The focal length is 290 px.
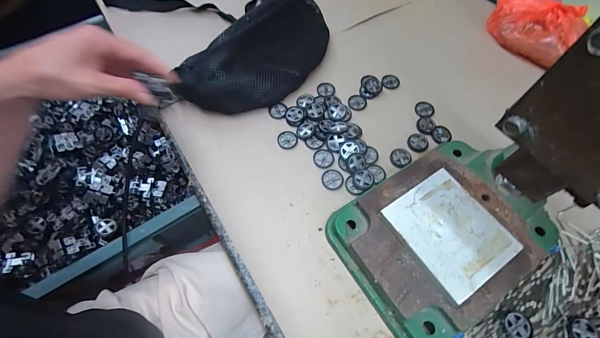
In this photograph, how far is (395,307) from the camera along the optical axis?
11.06 inches

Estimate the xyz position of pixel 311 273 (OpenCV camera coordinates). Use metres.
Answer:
(0.013, 0.115, 0.325)

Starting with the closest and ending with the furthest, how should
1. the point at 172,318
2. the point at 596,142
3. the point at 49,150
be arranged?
the point at 596,142 → the point at 172,318 → the point at 49,150

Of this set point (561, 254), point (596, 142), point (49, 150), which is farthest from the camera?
point (49, 150)

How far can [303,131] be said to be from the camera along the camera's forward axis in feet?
1.332

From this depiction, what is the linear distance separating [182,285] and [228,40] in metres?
0.347

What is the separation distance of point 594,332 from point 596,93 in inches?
11.77

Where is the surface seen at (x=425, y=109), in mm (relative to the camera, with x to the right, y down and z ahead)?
(185, -88, 434)

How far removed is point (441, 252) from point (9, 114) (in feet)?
1.439

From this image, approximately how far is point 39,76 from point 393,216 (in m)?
0.347

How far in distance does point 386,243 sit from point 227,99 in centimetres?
27.6

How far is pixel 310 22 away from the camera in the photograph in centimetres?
47.4

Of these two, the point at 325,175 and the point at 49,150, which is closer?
the point at 325,175

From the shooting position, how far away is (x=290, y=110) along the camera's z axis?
420 mm

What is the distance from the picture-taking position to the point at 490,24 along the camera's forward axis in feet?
1.695

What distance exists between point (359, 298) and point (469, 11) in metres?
0.535

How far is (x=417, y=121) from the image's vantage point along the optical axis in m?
0.421

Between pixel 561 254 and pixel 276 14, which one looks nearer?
pixel 561 254

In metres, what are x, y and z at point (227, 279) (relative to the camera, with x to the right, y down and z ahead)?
(-0.108, 0.164, 0.440)

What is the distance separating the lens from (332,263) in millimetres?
330

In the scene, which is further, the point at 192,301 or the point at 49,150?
the point at 49,150

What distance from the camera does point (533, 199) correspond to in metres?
0.190

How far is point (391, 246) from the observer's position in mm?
298
